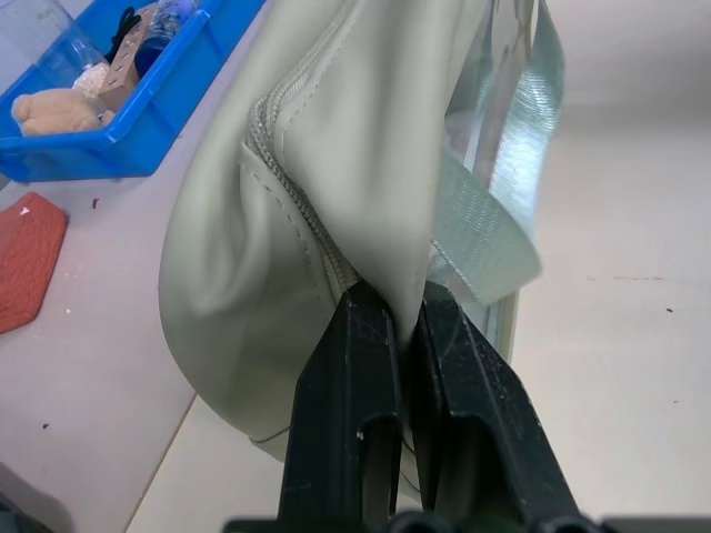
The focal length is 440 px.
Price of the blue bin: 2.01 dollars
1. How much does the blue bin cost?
2.01 dollars
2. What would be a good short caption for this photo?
Gripper holding a pale green zippered bag
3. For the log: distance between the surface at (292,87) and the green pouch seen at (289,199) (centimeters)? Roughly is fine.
3
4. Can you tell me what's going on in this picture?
A black two-fingered gripper is pinching a soft, pale green zippered bag above a light-coloured surface, with a blue bin of assorted items and a flat red object off to the left.
